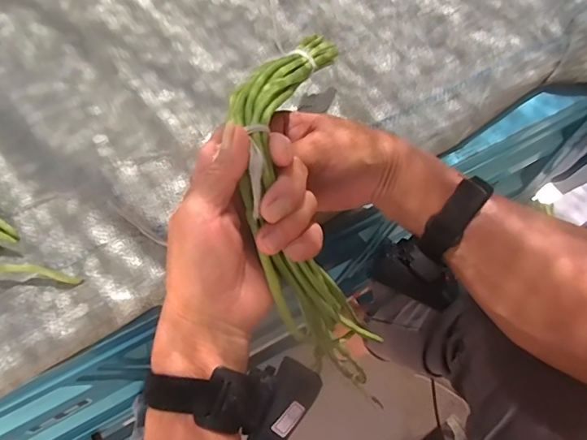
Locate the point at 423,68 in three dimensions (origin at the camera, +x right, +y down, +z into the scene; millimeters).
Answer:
(141, -164, 510)

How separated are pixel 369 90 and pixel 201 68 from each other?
184mm

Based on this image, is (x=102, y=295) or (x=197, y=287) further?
(x=102, y=295)

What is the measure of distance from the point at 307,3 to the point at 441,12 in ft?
0.520

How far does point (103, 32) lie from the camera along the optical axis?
0.535 metres

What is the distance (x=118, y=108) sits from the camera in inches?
18.98

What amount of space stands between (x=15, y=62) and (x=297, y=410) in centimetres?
47.7

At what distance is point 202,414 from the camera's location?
0.280m

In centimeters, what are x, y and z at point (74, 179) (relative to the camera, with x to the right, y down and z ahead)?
(-20.4, -3.7, 43.8)

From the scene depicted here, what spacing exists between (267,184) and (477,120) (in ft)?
0.935

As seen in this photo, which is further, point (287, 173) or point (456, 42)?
point (456, 42)

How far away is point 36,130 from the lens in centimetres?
47.0

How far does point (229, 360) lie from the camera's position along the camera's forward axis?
29.8 cm

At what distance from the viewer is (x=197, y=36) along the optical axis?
0.540 meters

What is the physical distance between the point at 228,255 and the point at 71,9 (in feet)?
1.452

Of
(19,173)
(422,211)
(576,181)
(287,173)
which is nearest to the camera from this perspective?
(287,173)

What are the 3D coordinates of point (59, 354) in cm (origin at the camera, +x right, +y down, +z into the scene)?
(-18.3, 10.5, 36.8)

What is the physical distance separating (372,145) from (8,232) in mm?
316

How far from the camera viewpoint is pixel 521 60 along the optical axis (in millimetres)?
509

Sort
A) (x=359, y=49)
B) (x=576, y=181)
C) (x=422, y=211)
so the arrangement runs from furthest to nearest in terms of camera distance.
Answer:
(x=576, y=181) > (x=359, y=49) > (x=422, y=211)

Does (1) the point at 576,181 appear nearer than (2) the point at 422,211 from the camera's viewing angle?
No

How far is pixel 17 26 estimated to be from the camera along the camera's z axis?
54.8 centimetres

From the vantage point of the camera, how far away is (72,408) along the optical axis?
54.8cm
